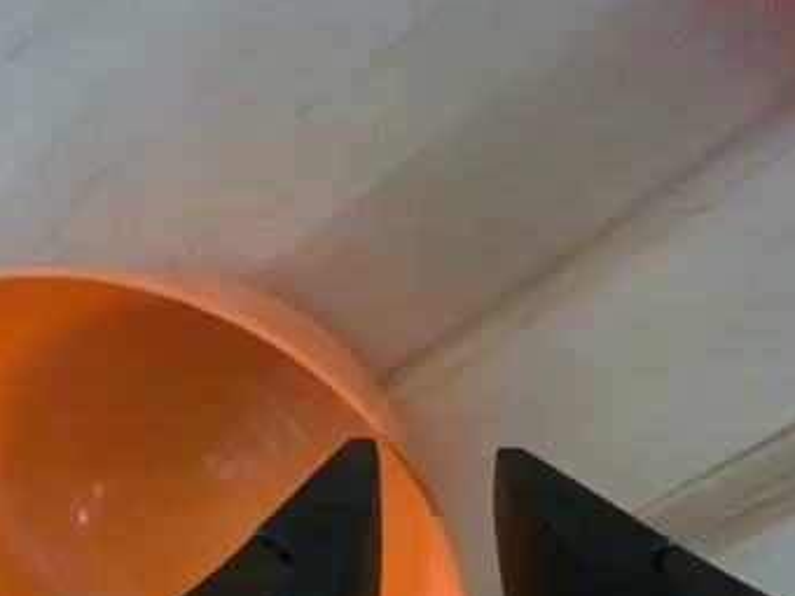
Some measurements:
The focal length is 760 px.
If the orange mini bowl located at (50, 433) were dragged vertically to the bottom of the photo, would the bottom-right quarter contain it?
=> no
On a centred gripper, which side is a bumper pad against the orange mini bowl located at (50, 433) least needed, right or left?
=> right
